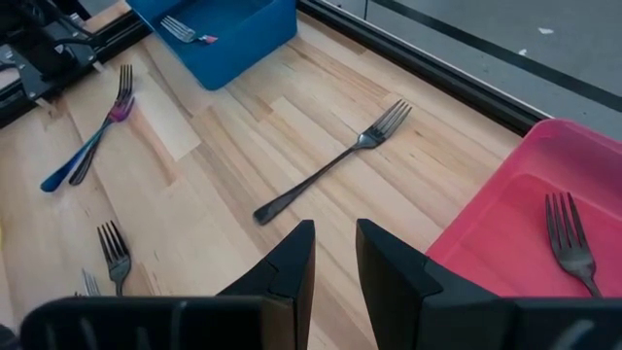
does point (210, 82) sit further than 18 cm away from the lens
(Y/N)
Y
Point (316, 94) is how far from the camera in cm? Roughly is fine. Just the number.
41
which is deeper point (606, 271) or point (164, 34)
point (164, 34)
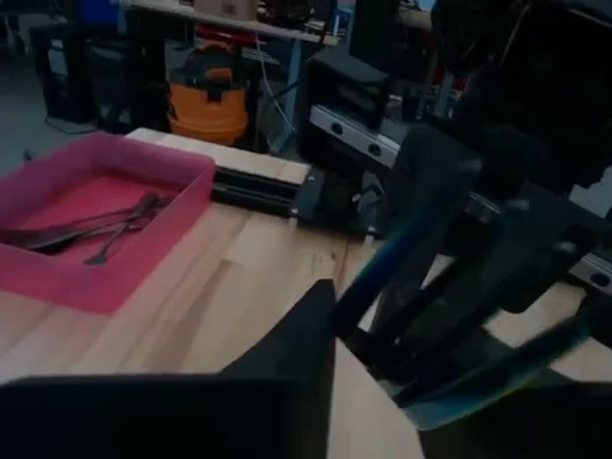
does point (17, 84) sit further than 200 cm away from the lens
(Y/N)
Y
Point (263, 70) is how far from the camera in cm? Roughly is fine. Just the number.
285
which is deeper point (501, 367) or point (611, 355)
point (611, 355)
